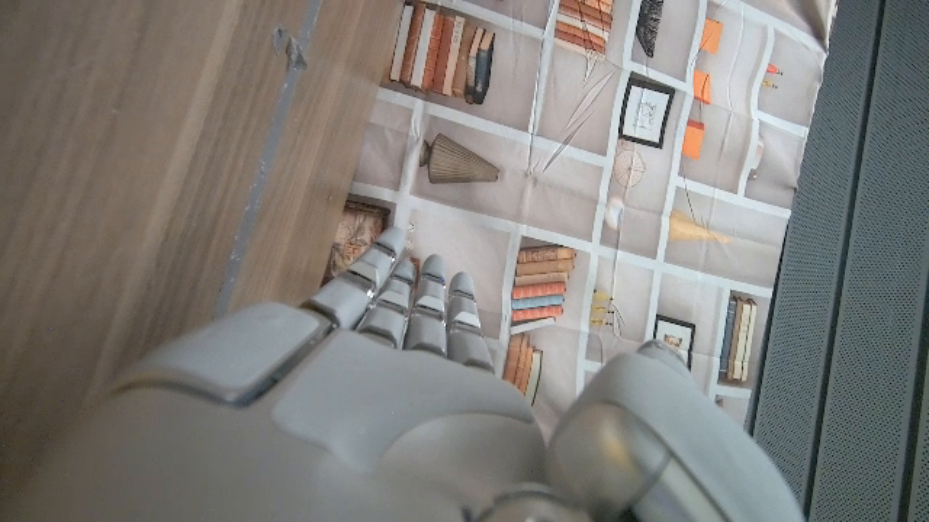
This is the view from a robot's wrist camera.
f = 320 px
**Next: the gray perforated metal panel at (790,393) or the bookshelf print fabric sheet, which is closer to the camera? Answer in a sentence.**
The bookshelf print fabric sheet is closest.

